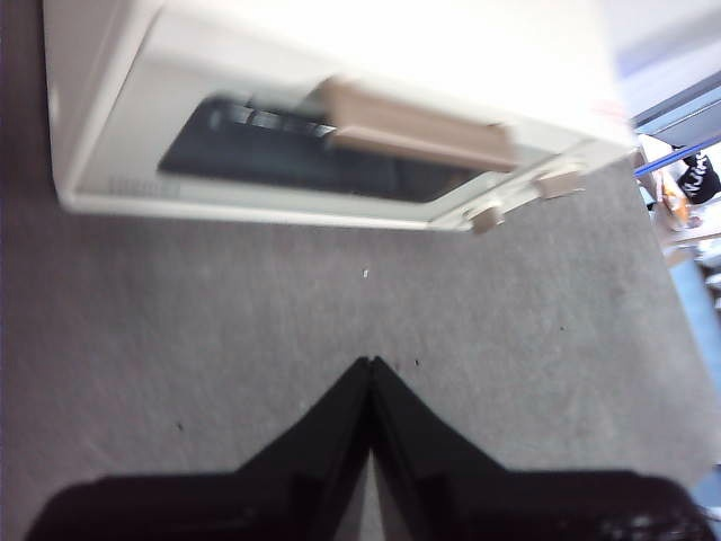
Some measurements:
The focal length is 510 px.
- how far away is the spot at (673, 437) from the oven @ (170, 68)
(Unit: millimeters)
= 776
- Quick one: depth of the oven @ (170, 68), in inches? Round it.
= 8
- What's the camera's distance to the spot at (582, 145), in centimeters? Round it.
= 37
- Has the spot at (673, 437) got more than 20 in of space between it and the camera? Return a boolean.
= true
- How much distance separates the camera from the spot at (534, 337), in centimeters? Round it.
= 59
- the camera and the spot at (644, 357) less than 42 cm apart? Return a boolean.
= false
